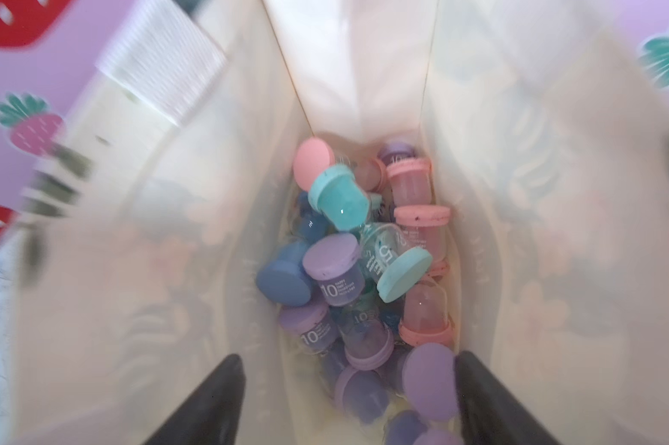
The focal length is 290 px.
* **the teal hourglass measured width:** 3.7 cm.
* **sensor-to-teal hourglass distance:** 22.1 cm.
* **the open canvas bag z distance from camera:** 20.0 cm.
